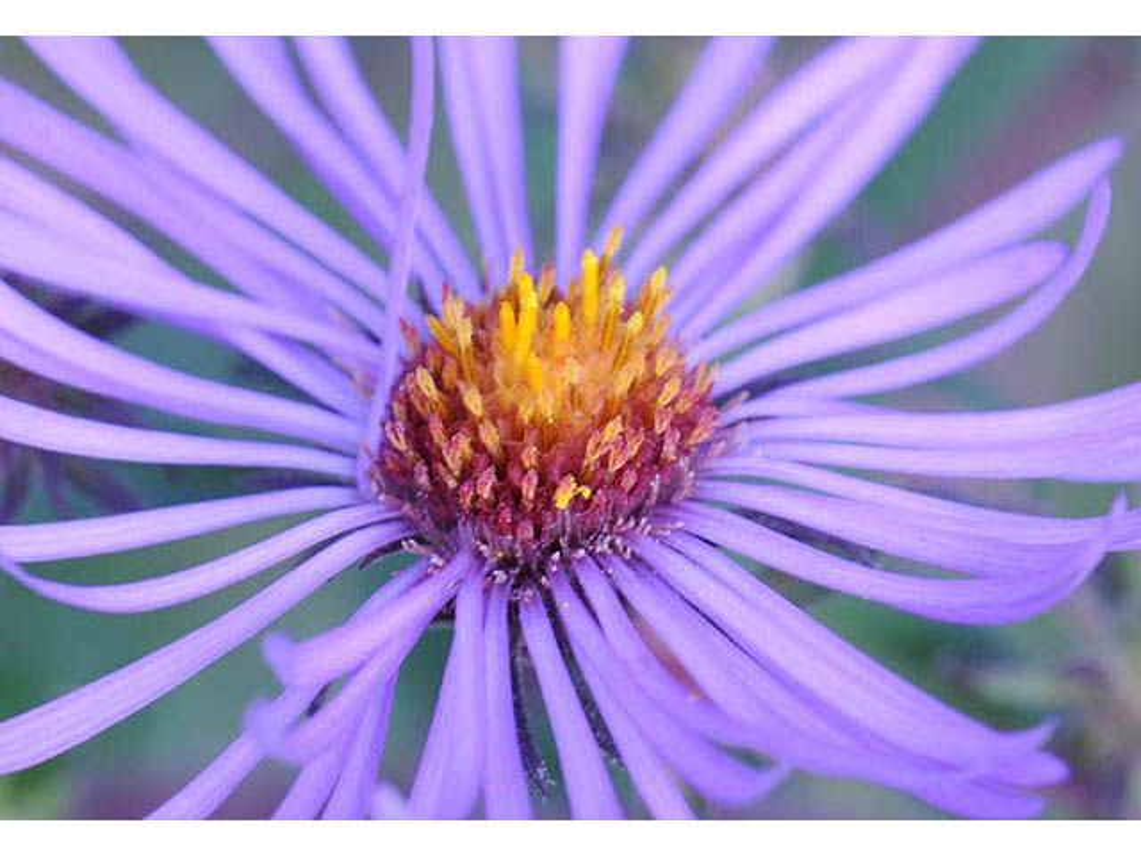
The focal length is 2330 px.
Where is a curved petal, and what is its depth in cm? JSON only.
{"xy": [400, 250], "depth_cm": 7.5}
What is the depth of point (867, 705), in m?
0.073
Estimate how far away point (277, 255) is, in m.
0.088
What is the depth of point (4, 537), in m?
0.074
